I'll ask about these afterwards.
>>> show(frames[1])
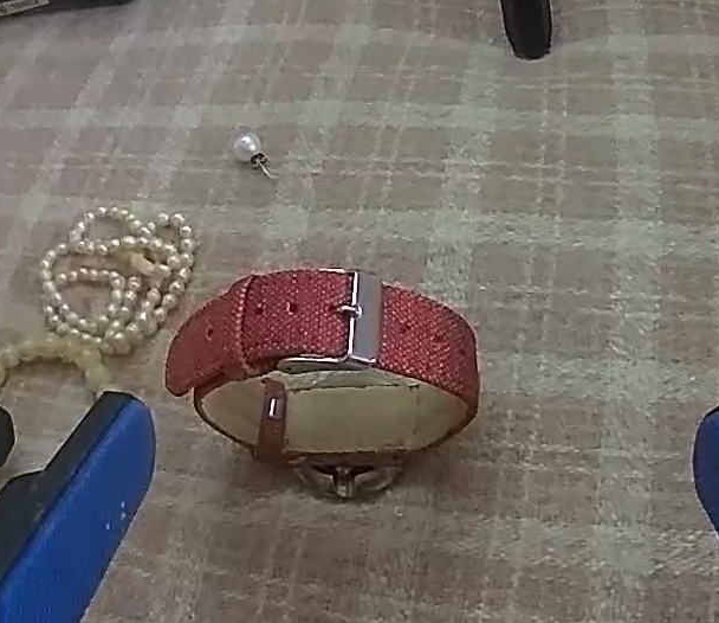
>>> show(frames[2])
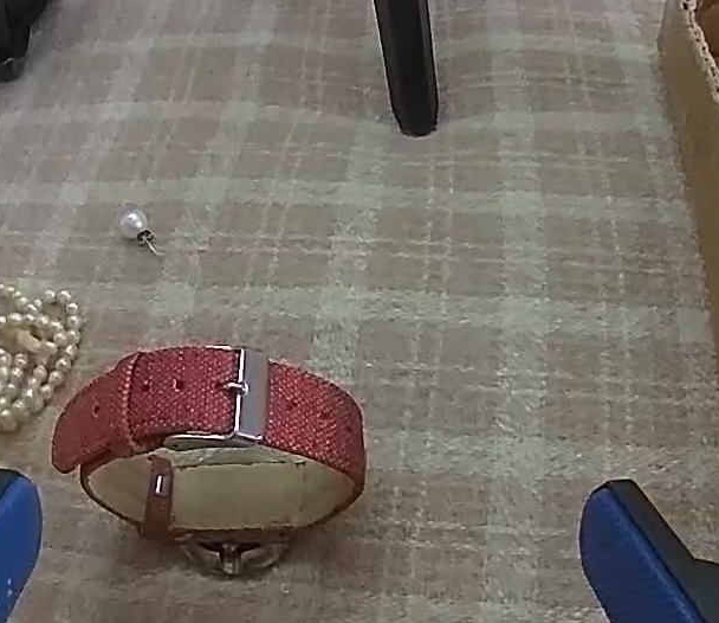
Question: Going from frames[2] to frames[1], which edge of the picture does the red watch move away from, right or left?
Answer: left

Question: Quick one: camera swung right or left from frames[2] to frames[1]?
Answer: left

